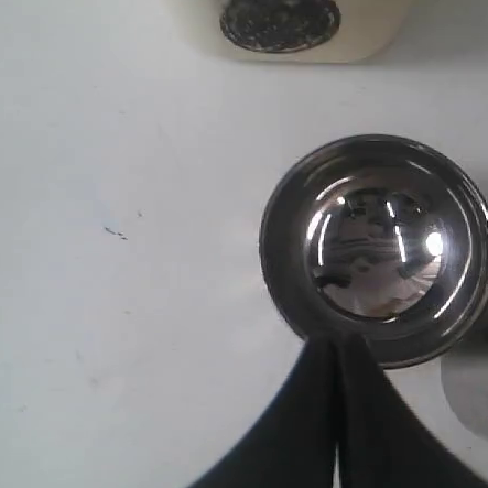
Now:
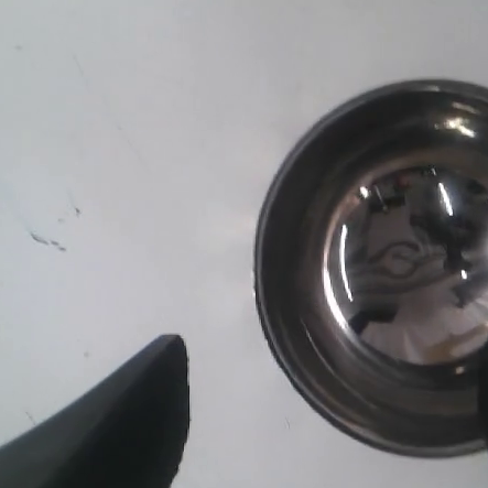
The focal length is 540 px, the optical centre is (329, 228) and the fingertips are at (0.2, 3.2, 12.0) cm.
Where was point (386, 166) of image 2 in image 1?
[354, 183]
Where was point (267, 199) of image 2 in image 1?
[274, 194]
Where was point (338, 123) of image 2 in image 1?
[326, 155]
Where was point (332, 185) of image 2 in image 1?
[318, 193]
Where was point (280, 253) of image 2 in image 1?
[279, 229]
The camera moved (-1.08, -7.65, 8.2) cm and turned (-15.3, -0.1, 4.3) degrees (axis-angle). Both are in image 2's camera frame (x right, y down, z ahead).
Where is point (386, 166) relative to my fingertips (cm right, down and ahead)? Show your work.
Match in image 1: (354, 183)
Lens distortion: small
With the camera's turn undone = (354, 183) rotated by (15.3, 0.1, -4.3) degrees = (347, 29)
Shift in y = 29 - 166 = -137 px
Pixels from centre = 29 - 228 = -199 px
Depth = (focal length × move down - pixels from centre × move ahead) / shift = (540 × (-7.65) - (-199) × 8.2) / (-137) = (-4131 - (-1631.8)) / (-137) = -2499.2 / (-137) = 18.2 cm
Right of the camera = (x - centre x) × depth / focal length = (386 - 329) × 18.2 / 540 = 1.9 cm
Down from the camera = (y - centre y) × depth / focal length = (166 - 228) × 18.2 / 540 = -2.1 cm
Offset = (right, down, depth) - fingertips = (1.9, -2.1, 18.2) - (0.2, 3.2, 12.0) = (1.7, -5.3, 6.2) cm
If I closed now, would that point be between the fingertips? no
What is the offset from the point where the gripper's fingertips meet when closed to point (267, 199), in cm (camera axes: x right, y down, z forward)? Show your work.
Match in image 1: (274, 194)
Lens distortion: small
With the camera's turn undone = (274, 194) rotated by (15.3, 0.1, -4.3) degrees = (264, 48)
Shift in y = 48 - 199 = -151 px
Pixels from centre = 48 - 228 = -180 px
Depth = (focal length × move down - pixels from centre × move ahead) / shift = (540 × (-7.65) - (-180) × 8.2) / (-151) = (-4131 - (-1476)) / (-151) = -2655 / (-151) = 17.6 cm
Right of the camera = (x - centre x) × depth / focal length = (267 - 329) × 17.6 / 540 = -2.0 cm
Down from the camera = (y - centre y) × depth / focal length = (199 - 228) × 17.6 / 540 = -0.9 cm
Offset = (right, down, depth) - fingertips = (-2.0, -0.9, 17.6) - (0.2, 3.2, 12.0) = (-2.2, -4.1, 5.6) cm
If I closed now, would that point be between the fingertips? no
